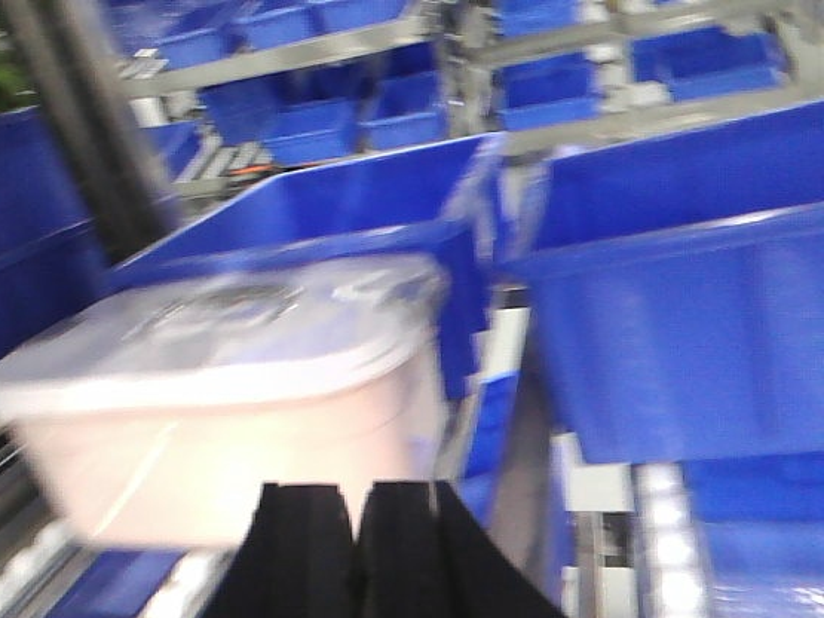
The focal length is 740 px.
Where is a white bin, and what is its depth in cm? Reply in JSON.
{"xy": [178, 397], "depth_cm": 42.9}
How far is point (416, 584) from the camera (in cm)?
9.3
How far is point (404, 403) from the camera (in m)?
0.455
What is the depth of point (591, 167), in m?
0.762
